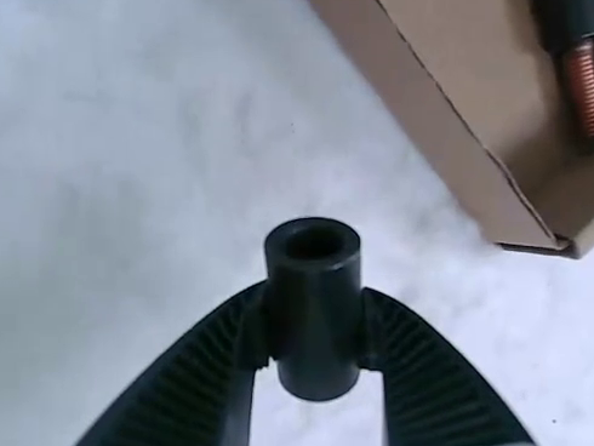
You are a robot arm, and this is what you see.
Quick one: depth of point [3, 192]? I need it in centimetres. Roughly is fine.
16cm

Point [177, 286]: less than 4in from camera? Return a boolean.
False

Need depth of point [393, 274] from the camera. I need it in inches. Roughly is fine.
7in

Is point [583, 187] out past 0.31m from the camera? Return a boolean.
False

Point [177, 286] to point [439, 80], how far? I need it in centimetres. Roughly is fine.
11cm

